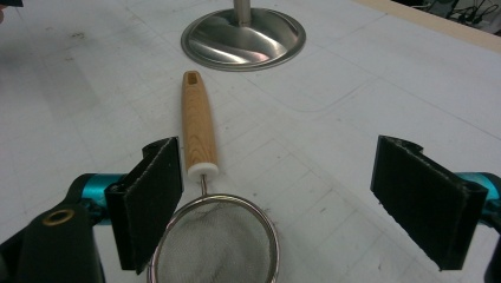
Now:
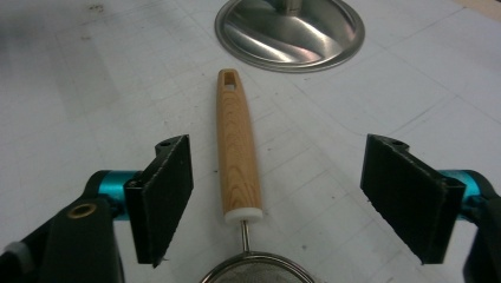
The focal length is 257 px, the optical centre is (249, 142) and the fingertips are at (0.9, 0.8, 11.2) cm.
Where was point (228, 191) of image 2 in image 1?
[189, 154]
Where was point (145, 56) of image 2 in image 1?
[122, 68]
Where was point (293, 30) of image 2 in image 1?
[246, 38]
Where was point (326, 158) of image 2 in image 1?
[273, 130]
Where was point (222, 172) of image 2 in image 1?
[185, 144]
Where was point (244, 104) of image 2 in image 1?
[205, 97]
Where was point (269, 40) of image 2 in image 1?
[226, 48]
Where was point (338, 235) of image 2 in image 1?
[282, 183]
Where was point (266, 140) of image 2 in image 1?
[223, 122]
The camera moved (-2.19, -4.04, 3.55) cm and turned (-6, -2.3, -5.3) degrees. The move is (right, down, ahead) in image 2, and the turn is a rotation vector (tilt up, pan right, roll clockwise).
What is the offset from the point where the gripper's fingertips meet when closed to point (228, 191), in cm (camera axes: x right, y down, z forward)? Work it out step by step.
Same point in image 1: (189, 154)
Lens distortion: small
With the camera's turn undone = (189, 154) rotated by (6, 2.3, 5.3) degrees = (200, 122)
Shift in y = 122 − 191 = -69 px
Pixels from centre = 122 − 142 = -20 px
Depth = (focal length × move down − pixels from centre × move ahead) ÷ shift = (257 × (-4.04) − (-20) × 3.55) ÷ (-69) = (-1038.28 − (-71)) ÷ (-69) = -967.28 ÷ (-69) = 14.0 cm
Right of the camera = (x − centre x) × depth ÷ focal length = (228 − 249) × 14.0 ÷ 257 = -1.1 cm
Down from the camera = (y − centre y) × depth ÷ focal length = (191 − 142) × 14.0 ÷ 257 = 2.7 cm
From the fingertips = (right, down, depth) − fingertips = (-1.1, 2.7, 14.0) − (0.9, 0.8, 11.2) = (-2.0, 1.9, 2.8) cm
Between the fingers? no
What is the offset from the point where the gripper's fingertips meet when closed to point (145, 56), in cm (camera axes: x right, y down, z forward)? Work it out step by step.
Same point in image 1: (122, 68)
Lens distortion: small
With the camera's turn undone = (122, 68) rotated by (6, 2.3, 5.3) degrees = (139, 28)
Shift in y = 28 − 56 = -28 px
Pixels from centre = 28 − 142 = -114 px
Depth = (focal length × move down − pixels from centre × move ahead) ÷ shift = (257 × (-4.04) − (-114) × 3.55) ÷ (-28) = (-1038.28 − (-404.7)) ÷ (-28) = -633.58 ÷ (-28) = 22.6 cm
Right of the camera = (x − centre x) × depth ÷ focal length = (145 − 249) × 22.6 ÷ 257 = -9.1 cm
Down from the camera = (y − centre y) × depth ÷ focal length = (56 − 142) × 22.6 ÷ 257 = -7.6 cm
From the fingertips = (right, down, depth) − fingertips = (-9.1, -7.6, 22.6) − (0.9, 0.8, 11.2) = (-10.0, -8.4, 11.4) cm
Between the fingers? no
